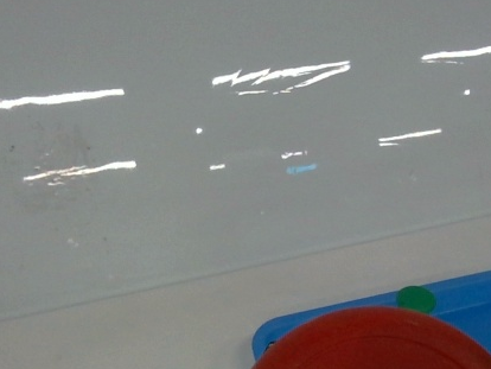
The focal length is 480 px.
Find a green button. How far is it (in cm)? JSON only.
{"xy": [419, 299], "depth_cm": 45.6}
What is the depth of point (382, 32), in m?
0.618
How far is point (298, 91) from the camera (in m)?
0.605
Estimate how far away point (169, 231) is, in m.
0.597
